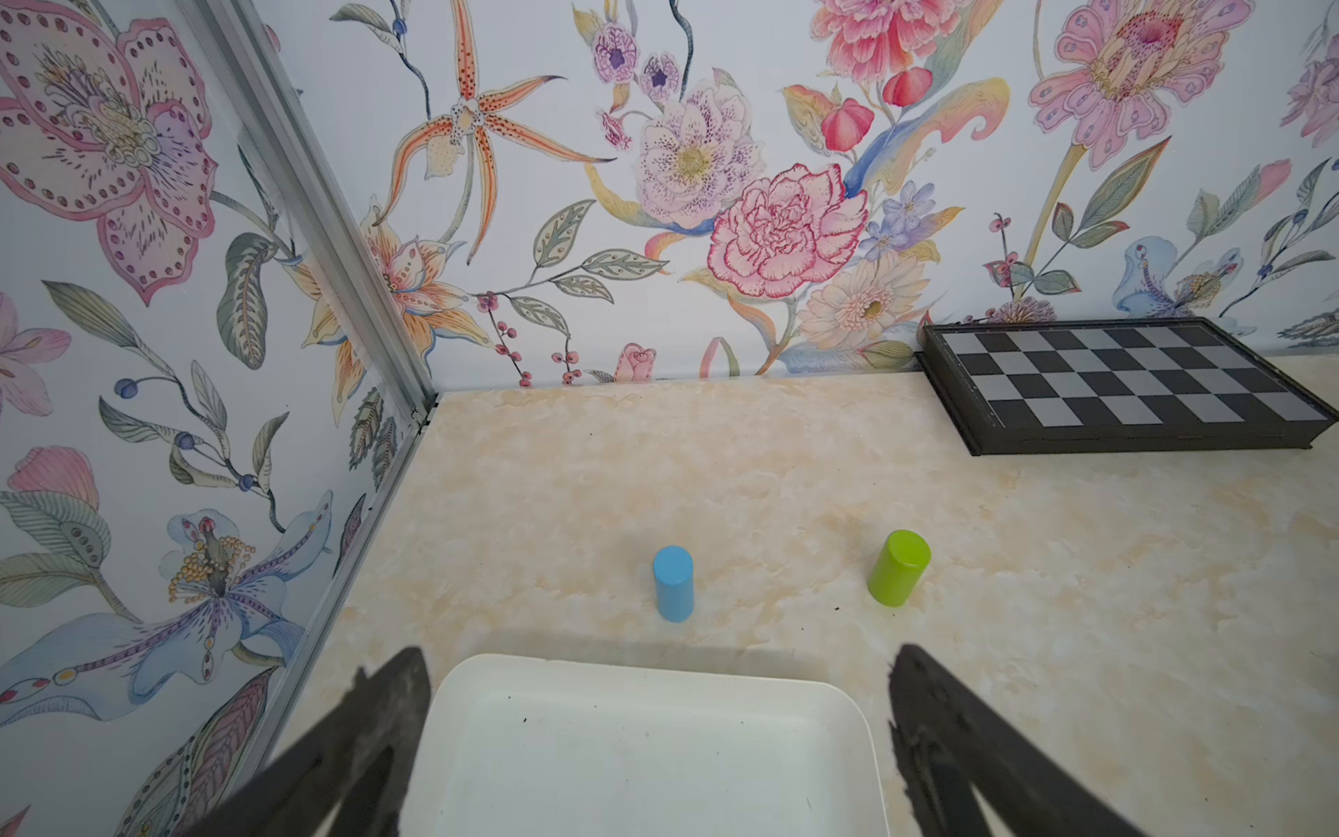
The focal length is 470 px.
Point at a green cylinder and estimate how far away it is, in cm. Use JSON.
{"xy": [904, 559], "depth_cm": 33.2}
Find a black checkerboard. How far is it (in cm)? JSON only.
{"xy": [1113, 381], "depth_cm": 47.3}
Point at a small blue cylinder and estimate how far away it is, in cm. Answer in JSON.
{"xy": [671, 568], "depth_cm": 33.8}
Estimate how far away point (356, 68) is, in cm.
39.0
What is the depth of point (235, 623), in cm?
36.4
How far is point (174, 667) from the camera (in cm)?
31.9
